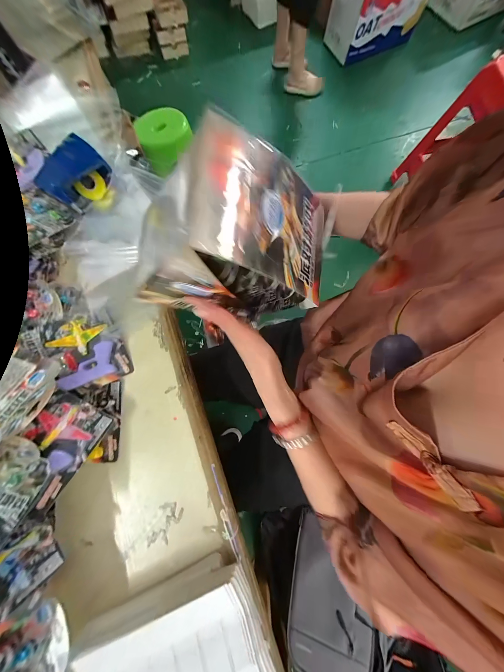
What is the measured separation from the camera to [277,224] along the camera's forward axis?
0.774 ft

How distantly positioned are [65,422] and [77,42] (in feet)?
3.236

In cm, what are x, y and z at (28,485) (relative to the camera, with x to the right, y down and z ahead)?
(-29.6, 19.8, 28.2)

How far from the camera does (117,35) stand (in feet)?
4.570

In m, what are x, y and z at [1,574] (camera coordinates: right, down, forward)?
(-0.320, 0.305, 0.272)

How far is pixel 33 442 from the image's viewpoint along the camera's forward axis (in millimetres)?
312

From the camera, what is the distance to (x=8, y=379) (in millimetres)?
323

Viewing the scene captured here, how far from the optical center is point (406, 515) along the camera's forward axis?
0.156 metres

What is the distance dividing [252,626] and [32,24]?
51.91 inches

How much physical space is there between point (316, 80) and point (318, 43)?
0.849 ft

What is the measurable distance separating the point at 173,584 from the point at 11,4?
125.5 cm

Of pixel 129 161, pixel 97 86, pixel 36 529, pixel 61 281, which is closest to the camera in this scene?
pixel 36 529

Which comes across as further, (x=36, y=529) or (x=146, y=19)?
(x=146, y=19)

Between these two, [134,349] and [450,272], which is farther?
[134,349]

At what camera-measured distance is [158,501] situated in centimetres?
36.5

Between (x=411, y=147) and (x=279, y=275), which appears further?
(x=411, y=147)

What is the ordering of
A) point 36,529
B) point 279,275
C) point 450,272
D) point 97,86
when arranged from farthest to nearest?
point 97,86 > point 36,529 > point 279,275 > point 450,272

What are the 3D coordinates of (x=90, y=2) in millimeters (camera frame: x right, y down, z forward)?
(-956, -1971, 1256)

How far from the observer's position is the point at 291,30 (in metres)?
1.202

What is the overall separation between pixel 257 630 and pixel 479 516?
36.6 cm

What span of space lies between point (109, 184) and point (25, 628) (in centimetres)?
74.1

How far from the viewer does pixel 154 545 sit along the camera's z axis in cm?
34.8

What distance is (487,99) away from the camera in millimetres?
791
